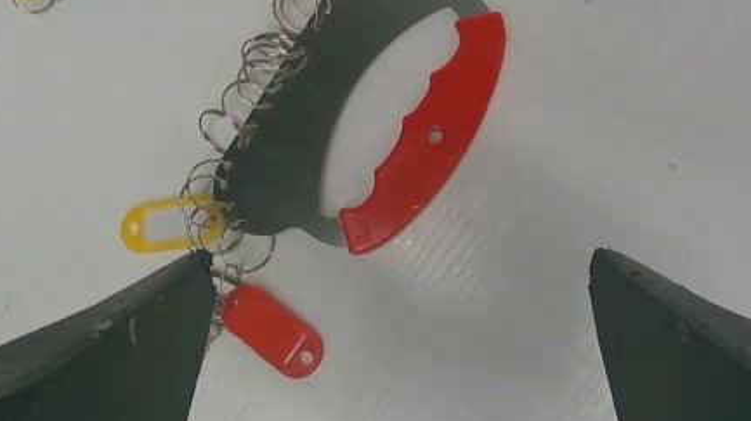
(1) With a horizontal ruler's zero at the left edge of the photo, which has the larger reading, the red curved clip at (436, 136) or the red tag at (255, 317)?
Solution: The red curved clip.
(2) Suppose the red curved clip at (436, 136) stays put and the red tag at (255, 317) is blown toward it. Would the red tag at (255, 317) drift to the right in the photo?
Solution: Yes.
